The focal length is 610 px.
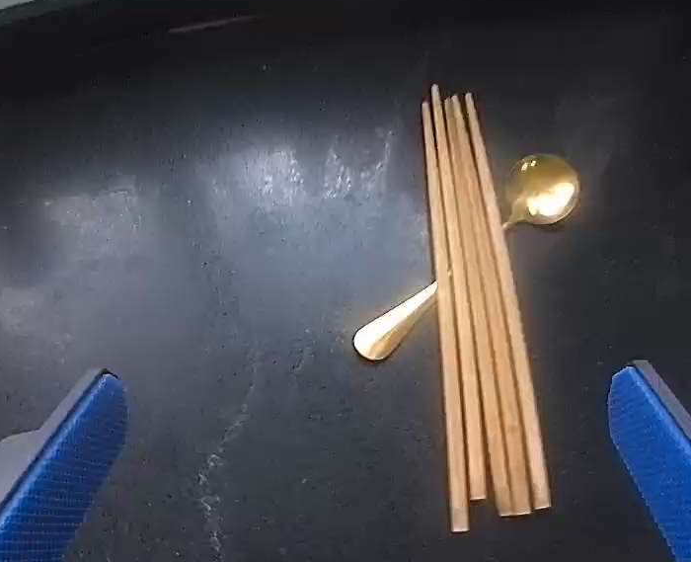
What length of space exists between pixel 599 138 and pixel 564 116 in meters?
0.027

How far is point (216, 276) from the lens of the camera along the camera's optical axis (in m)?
0.301

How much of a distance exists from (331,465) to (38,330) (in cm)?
16.0

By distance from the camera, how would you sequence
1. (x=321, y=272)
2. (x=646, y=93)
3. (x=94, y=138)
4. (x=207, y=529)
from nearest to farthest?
(x=207, y=529), (x=321, y=272), (x=94, y=138), (x=646, y=93)

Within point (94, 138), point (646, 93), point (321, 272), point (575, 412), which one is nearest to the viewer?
point (575, 412)

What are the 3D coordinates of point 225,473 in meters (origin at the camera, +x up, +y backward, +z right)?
(-0.087, -0.258, -0.053)

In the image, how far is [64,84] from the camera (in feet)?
1.166

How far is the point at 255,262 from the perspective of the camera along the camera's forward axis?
0.306 metres

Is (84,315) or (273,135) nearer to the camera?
(84,315)

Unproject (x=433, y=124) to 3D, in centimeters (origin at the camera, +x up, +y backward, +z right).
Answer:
(9.2, -34.9, 5.3)

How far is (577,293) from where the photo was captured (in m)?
0.305

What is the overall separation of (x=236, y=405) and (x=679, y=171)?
302mm

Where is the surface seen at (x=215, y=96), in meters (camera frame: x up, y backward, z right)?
(0.112, -0.353, -0.080)

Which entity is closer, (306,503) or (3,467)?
(3,467)

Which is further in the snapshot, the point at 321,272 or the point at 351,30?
the point at 351,30

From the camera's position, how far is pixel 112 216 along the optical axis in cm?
31.3

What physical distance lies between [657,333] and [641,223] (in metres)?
0.069

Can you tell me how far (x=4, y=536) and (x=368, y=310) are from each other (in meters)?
0.236

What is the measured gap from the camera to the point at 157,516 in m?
0.247

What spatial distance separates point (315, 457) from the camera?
263mm

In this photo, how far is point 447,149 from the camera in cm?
34.1

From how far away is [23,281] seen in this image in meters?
0.293

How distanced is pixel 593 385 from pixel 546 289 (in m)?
0.057
